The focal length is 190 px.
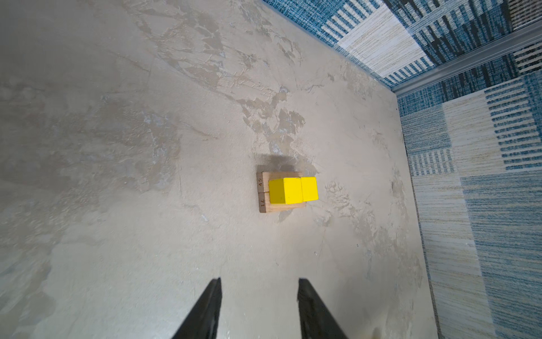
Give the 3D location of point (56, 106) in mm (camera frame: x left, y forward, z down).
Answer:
(170, 157, -45)

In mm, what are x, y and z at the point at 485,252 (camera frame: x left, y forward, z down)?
(-588, 496, 217)

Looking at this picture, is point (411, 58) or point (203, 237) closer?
point (203, 237)

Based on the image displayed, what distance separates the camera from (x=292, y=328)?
25.3cm

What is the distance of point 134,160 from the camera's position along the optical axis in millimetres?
183

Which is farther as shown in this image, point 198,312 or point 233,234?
point 233,234

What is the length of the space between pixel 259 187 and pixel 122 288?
0.164 meters

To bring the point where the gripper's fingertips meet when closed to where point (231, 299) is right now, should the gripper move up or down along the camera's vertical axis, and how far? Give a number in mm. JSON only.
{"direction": "down", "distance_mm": 91}

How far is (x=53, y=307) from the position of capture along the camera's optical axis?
139 millimetres

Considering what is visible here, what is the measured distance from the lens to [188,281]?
191mm

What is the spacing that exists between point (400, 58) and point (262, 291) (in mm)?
654

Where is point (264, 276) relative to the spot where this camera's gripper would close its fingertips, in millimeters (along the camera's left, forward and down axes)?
(-5, 147, 83)

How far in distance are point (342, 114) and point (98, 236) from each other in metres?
0.440

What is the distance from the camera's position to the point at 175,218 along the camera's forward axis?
0.195 metres

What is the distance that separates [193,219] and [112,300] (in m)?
0.085

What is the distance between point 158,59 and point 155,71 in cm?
1.4

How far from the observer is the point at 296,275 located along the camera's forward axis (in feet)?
0.890

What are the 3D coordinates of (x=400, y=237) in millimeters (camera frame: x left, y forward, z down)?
(-357, 482, 174)

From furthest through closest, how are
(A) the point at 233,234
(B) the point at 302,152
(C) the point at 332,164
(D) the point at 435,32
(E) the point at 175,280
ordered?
(D) the point at 435,32 → (C) the point at 332,164 → (B) the point at 302,152 → (A) the point at 233,234 → (E) the point at 175,280

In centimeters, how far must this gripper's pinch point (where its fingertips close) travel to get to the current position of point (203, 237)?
13.1

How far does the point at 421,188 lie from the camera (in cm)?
60.7

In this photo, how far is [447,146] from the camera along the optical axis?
22.28 inches

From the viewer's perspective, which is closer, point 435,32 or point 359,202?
point 359,202

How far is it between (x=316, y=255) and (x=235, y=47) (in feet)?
1.051

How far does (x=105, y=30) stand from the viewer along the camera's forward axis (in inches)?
7.36

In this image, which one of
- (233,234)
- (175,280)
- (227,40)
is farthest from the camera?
(227,40)

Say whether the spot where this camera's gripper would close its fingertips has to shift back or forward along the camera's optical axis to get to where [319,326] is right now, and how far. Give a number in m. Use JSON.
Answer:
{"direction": "back", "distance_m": 0.032}
